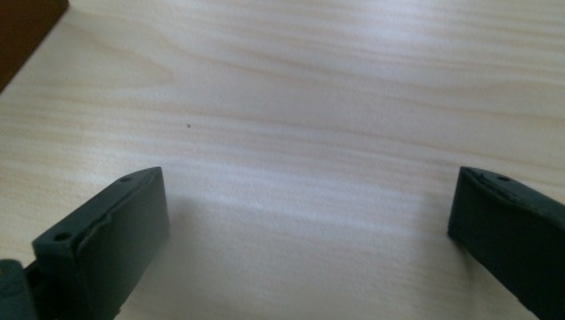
Prompt: does the camera sit more than 0.32 m from pixel <403, 83>
(yes/no)
Response: No

Prompt: does the camera sit more than 0.3 m from the box at <23, 26>
(yes/no)
Response: No

Prompt: does the camera sit more than 0.2 m from the bare table at <320, 100>
(yes/no)
Response: No

Prompt: does the camera sit more than 0.3 m from pixel <312, 110>
(yes/no)
Response: No

Prompt: does the camera sit more than 0.07 m from pixel <407, 258>
(yes/no)
Response: Yes

Prompt: does the camera sit more than 0.06 m from pixel <105, 120>
(yes/no)
Response: Yes

